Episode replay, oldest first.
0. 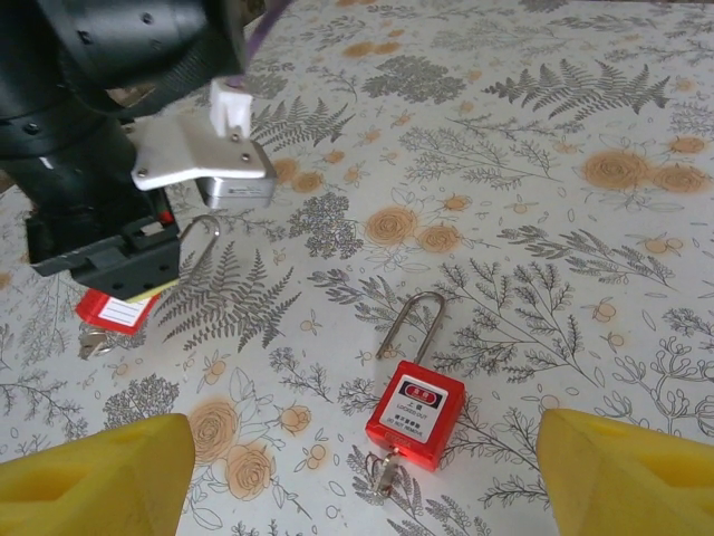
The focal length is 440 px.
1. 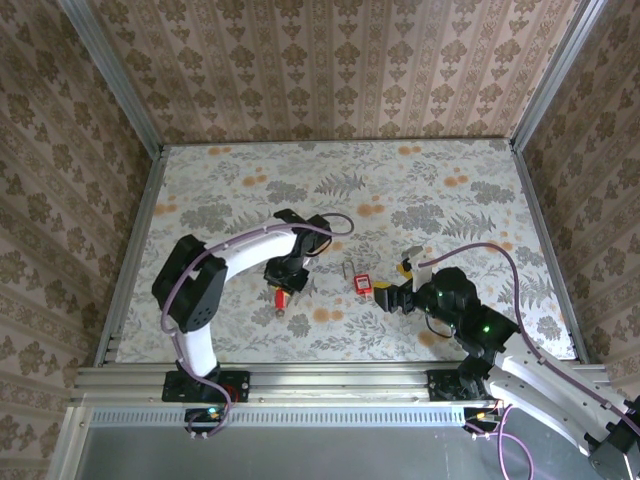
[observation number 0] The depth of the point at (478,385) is 24.9 centimeters.
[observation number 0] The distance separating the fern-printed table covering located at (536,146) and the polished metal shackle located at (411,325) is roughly 19.6 centimeters.
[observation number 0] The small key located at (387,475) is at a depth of 22.4 centimeters.
